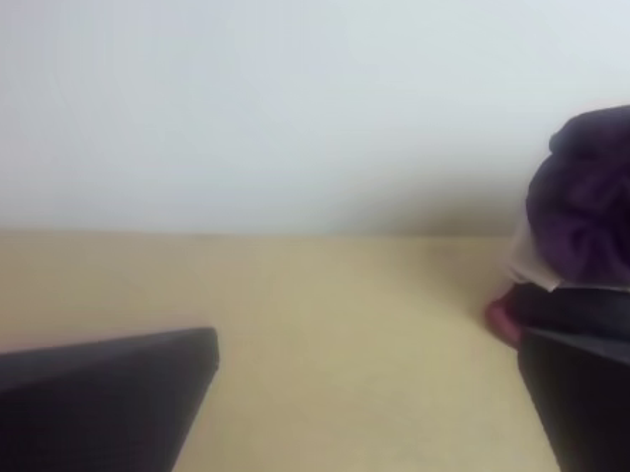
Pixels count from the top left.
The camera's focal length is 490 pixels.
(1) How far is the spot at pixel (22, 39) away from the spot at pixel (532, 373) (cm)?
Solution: 102.4 cm.
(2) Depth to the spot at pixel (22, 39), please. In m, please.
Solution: 0.784 m.
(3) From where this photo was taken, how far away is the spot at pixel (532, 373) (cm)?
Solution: 9.4 cm.
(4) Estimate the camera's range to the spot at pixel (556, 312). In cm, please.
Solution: 31.0 cm.
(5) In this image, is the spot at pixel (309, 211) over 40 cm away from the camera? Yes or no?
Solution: Yes.
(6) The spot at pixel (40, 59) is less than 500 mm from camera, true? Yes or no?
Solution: No.
